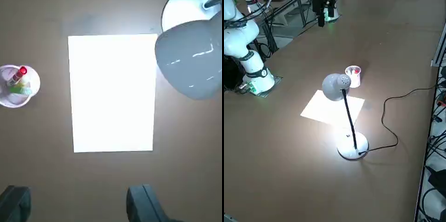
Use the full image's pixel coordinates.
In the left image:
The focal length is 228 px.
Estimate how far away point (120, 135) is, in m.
0.605
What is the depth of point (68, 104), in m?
0.581
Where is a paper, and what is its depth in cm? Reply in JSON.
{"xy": [112, 92], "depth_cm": 57.5}
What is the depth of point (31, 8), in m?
0.522
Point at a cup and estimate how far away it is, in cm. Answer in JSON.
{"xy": [14, 85], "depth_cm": 48.1}
